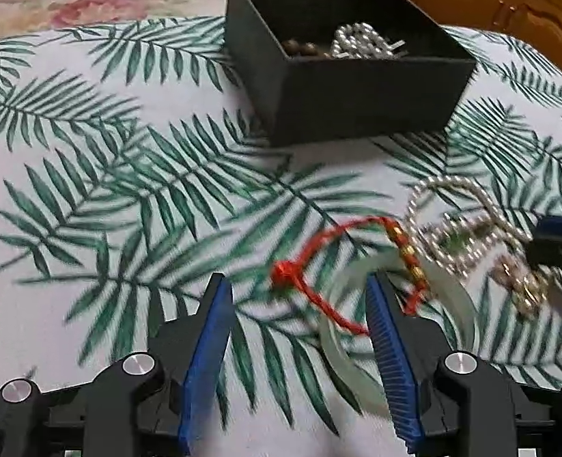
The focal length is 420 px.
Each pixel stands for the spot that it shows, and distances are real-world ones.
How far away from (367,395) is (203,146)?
149 mm

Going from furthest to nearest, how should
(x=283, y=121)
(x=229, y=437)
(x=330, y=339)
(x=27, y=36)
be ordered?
(x=27, y=36) → (x=283, y=121) → (x=330, y=339) → (x=229, y=437)

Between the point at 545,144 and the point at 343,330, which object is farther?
the point at 545,144

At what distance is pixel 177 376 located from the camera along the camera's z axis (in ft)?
0.263

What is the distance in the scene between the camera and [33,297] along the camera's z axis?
153mm

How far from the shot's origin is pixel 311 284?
7.07 inches

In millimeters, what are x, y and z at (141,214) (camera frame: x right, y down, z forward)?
(-65, -5, 188)

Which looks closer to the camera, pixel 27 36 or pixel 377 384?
pixel 377 384

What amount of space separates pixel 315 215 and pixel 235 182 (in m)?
0.044

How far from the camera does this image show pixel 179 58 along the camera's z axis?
0.893ft

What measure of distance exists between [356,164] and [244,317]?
11.2 centimetres

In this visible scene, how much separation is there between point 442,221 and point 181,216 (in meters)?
0.134

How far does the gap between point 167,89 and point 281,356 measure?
17.9 cm

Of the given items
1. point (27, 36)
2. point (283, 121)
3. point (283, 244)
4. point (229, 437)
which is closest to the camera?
point (229, 437)

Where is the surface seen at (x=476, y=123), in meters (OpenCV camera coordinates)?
(0.144, -0.074, 0.278)

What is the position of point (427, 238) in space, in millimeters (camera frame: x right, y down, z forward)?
(74, 6, 204)

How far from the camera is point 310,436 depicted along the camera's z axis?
0.139 m

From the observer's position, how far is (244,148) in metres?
0.225

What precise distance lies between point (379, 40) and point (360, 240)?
188 mm

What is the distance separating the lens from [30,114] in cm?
21.8

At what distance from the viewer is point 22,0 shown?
0.914 metres

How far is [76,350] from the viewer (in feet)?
0.471

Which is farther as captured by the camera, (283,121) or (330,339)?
(283,121)
